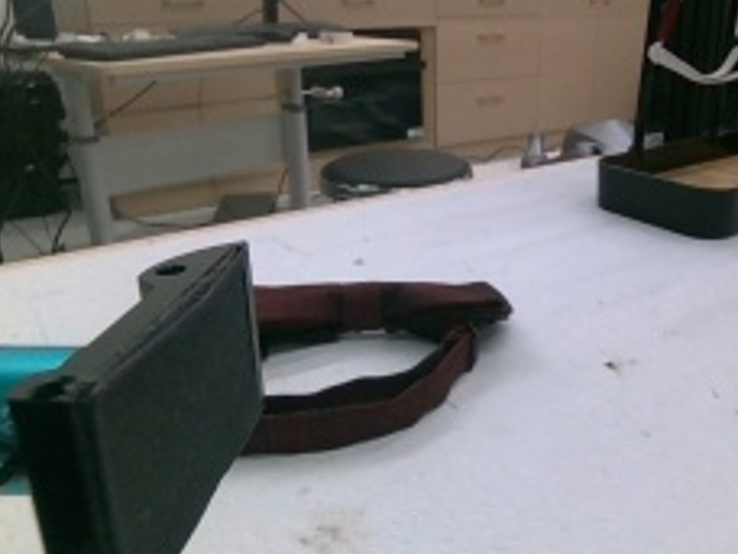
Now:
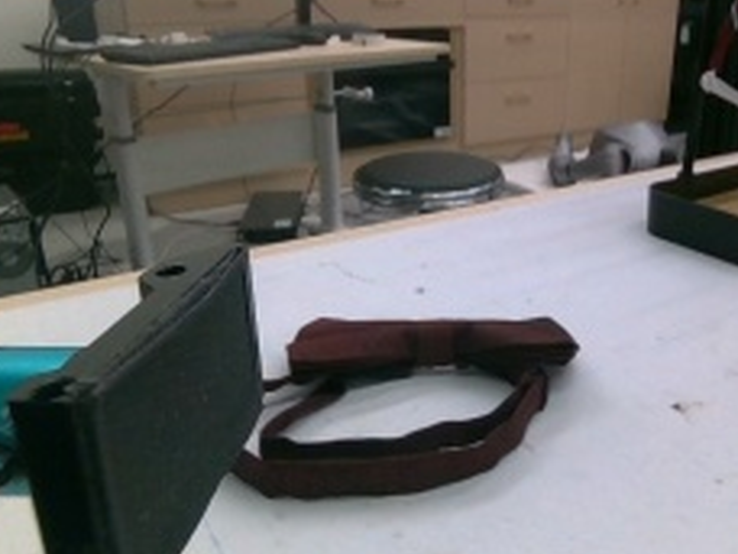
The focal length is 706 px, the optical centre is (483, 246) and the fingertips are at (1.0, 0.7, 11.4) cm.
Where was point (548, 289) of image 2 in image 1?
[490, 260]
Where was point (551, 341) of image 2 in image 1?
[480, 299]
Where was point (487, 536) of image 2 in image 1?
[398, 490]
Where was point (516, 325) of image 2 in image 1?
[448, 287]
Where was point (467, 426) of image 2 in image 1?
[385, 381]
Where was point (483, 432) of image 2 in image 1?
[402, 387]
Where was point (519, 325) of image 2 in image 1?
[451, 287]
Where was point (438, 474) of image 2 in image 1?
[353, 431]
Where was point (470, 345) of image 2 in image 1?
[398, 306]
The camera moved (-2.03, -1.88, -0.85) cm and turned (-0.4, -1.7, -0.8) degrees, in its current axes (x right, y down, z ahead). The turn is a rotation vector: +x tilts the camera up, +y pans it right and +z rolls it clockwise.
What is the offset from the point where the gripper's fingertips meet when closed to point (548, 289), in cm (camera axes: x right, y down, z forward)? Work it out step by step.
In image 1: (490, 260)
Lens distortion: small
With the camera's turn undone = (490, 260) rotated by (0.4, 1.7, 0.8) degrees = (511, 255)
Disparity in x = 511 - 548 = -37 px
Pixels from centre = 511 - 483 = 28 px
Depth = (focal length · move right - pixels from centre · move ahead) / disparity = (706 · (-2.03) - 28 · (-0.85)) / (-37) = (-1433.18 - (-23.8)) / (-37) = -1409.38 / (-37) = 38.1 cm
Right of the camera = (x - centre x) · depth / focal length = (548 - 483) · 38.1 / 706 = 3.5 cm
Down from the camera = (y - centre y) · depth / focal length = (289 - 246) · 38.1 / 706 = 2.3 cm
Offset = (right, down, depth) - fingertips = (3.5, 2.3, 38.1) - (1.0, 0.7, 11.4) = (2.5, 1.6, 26.7) cm
If I closed now, would that point be between the fingertips? no
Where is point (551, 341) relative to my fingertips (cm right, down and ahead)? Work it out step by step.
In image 1: (480, 299)
Lens distortion: small
With the camera's turn undone = (480, 299) rotated by (0.4, 1.7, 0.8) degrees = (500, 294)
Disparity in x = 500 - 551 = -51 px
Pixels from centre = 500 - 483 = 17 px
Depth = (focal length · move right - pixels from centre · move ahead) / disparity = (706 · (-2.03) - 17 · (-0.85)) / (-51) = (-1433.18 - (-14.45)) / (-51) = -1418.73 / (-51) = 27.8 cm
Right of the camera = (x - centre x) · depth / focal length = (551 - 483) · 27.8 / 706 = 2.7 cm
Down from the camera = (y - centre y) · depth / focal length = (341 - 246) · 27.8 / 706 = 3.7 cm
Offset = (right, down, depth) - fingertips = (2.7, 3.7, 27.8) - (1.0, 0.7, 11.4) = (1.7, 3.0, 16.4) cm
If I closed now, would that point be between the fingertips? no
